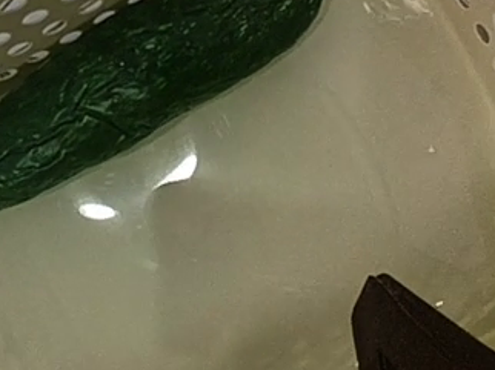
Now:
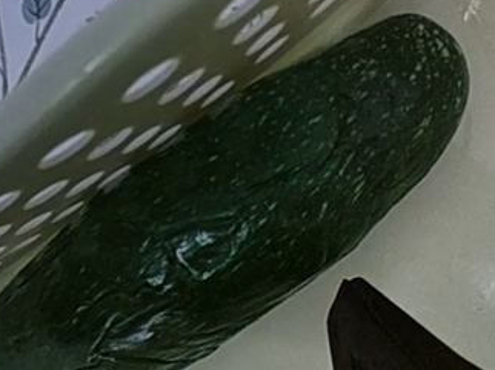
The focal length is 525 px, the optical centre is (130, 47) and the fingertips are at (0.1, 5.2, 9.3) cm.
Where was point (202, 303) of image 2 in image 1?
[146, 78]
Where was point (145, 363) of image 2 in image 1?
[106, 125]
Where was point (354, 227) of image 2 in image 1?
[239, 54]
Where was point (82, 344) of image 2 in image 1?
[66, 105]
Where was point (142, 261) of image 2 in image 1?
[114, 49]
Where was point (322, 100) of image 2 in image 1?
out of view
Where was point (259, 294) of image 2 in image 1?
[180, 82]
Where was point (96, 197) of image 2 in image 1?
[89, 28]
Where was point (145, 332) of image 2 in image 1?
[109, 98]
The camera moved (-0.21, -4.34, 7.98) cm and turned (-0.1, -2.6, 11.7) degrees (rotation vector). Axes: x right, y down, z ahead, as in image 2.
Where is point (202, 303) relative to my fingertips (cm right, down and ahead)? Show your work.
Match in image 1: (146, 78)
Lens distortion: too large to triangulate
Estimated depth ≈ 9.3 cm
Right of the camera ≈ 1.4 cm
Down from the camera ≈ 5.0 cm
From the fingertips = (right, down, depth) - fingertips = (1.4, 5.0, 9.3) - (0.1, 5.2, 9.3) = (1.3, -0.2, 0.0) cm
Is that point where the fingertips would close? yes
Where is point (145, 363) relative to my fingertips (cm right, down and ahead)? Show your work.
Match in image 1: (106, 125)
Lens distortion: too large to triangulate
Estimated depth ≈ 9.6 cm
Right of the camera ≈ 0.3 cm
Down from the camera ≈ 6.6 cm
From the fingertips = (right, down, depth) - fingertips = (0.3, 6.6, 9.6) - (0.1, 5.2, 9.3) = (0.2, 1.4, 0.3) cm
Is that point where the fingertips would close? maybe
